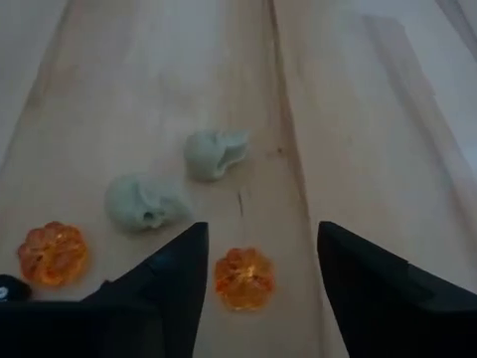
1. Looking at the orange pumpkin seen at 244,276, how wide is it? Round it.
~1 inch
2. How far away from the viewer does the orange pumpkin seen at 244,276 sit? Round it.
~5 inches
